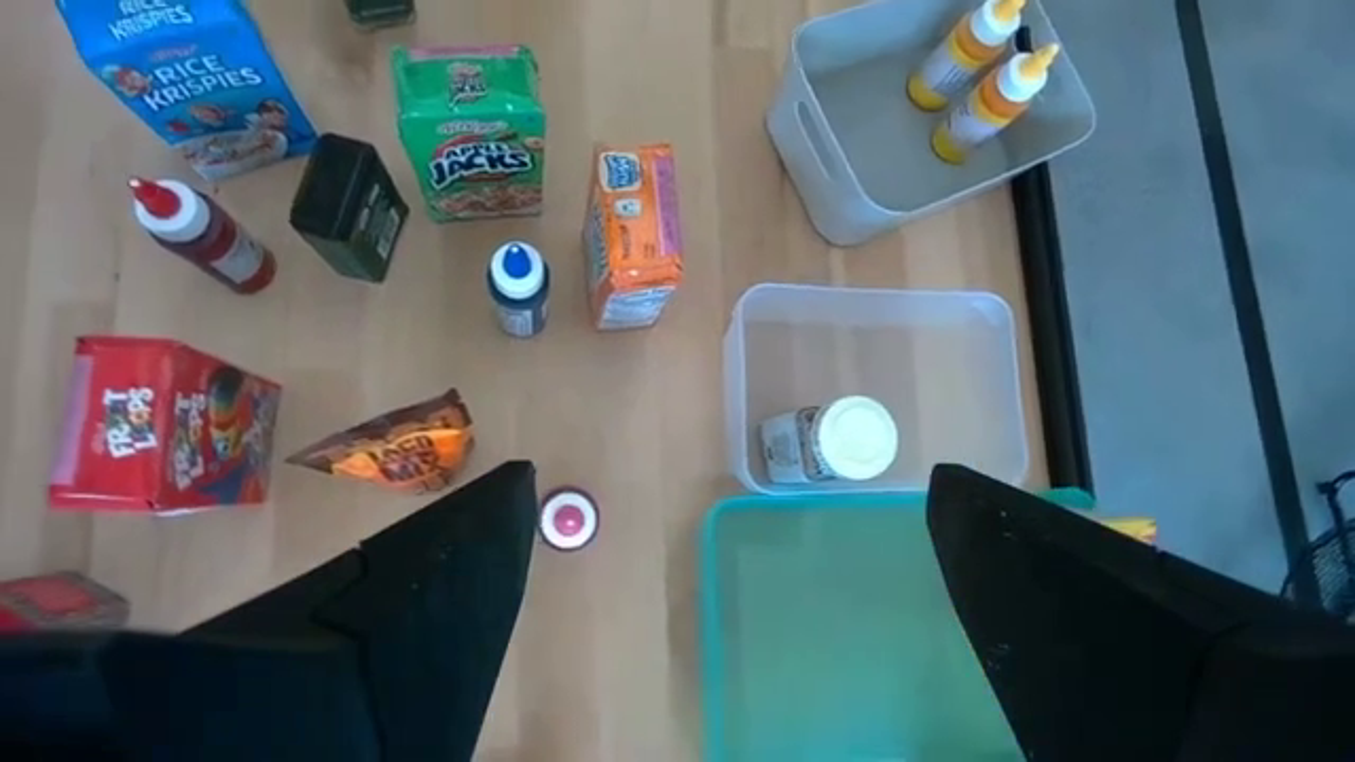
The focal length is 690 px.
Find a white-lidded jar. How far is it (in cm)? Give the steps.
Location: (830, 441)
Endpoints: (827, 406), (830, 480)
Size in the image = √((830 - 827)² + (480 - 406)²) = 74 px
Real size ≈ 4.0 cm
Distance from the camera = focal length × real size / size in the image = 690 × 4.0 / 74 = 37.3 cm
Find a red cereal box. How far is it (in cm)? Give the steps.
Location: (172, 415)
Endpoints: (154, 511), (178, 343)
Size in the image = √((178 - 154)² + (511 - 343)²) = 170 px
Real size ≈ 7.3 cm
Distance from the camera = focal length × real size / size in the image = 690 × 7.3 / 170 = 29.6 cm
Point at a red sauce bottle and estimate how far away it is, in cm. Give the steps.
Location: (191, 225)
Endpoints: (184, 257), (217, 203)
Size in the image = √((217 - 184)² + (257 - 203)²) = 63 px
Real size ≈ 3.3 cm
Distance from the camera = focal length × real size / size in the image = 690 × 3.3 / 63 = 36.1 cm
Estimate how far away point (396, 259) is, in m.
0.45
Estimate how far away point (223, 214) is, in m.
0.36
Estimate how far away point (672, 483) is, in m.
0.45
